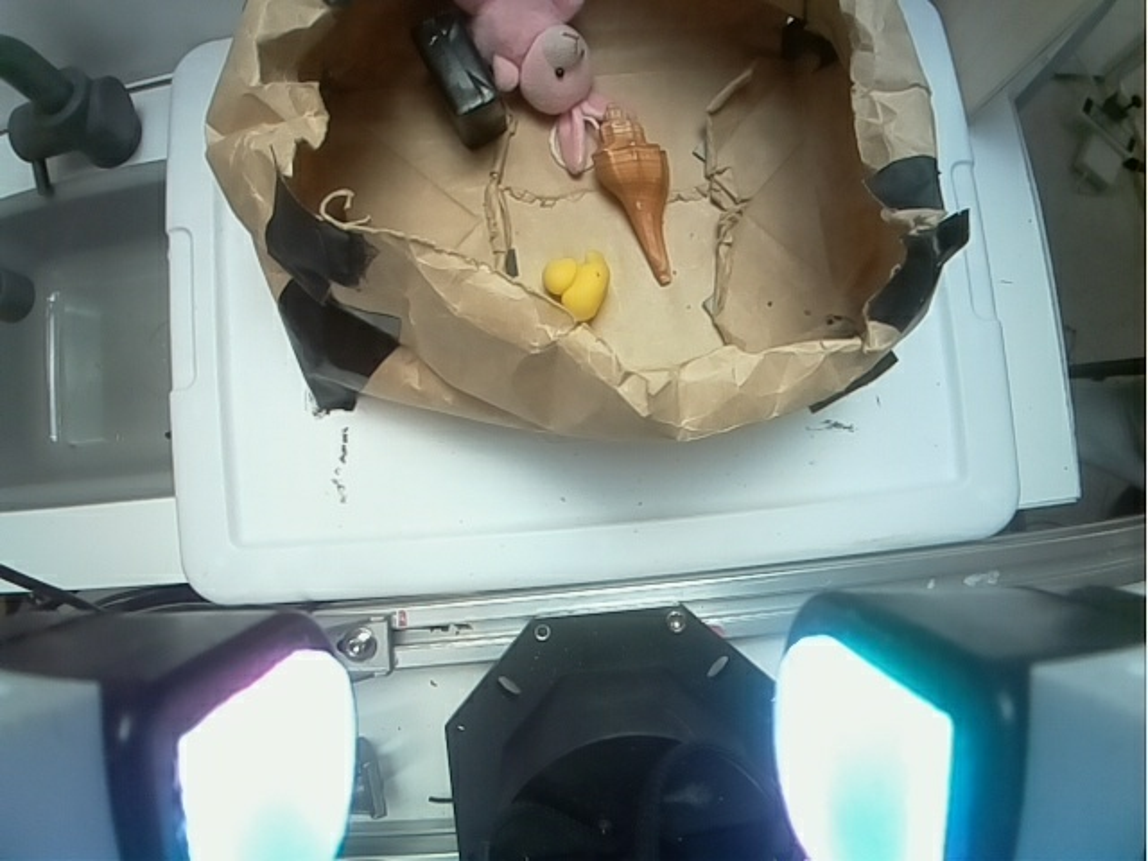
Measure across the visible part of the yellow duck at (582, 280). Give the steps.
Real size ≈ 2.9 cm
Edge pixels: (560, 259), (604, 301)
Size in the image = √((604 - 560)² + (301 - 259)²) = 61 px
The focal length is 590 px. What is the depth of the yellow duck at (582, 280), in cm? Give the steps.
Depth = focal length × real size / size in the image = 590 × 2.9 / 61 = 28.0 cm
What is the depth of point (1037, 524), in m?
0.28
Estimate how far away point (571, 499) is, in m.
0.28
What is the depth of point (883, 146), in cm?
18.9
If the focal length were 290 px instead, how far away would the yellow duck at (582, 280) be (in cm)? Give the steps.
Depth = focal length × real size / size in the image = 290 × 2.9 / 61 = 13.8 cm
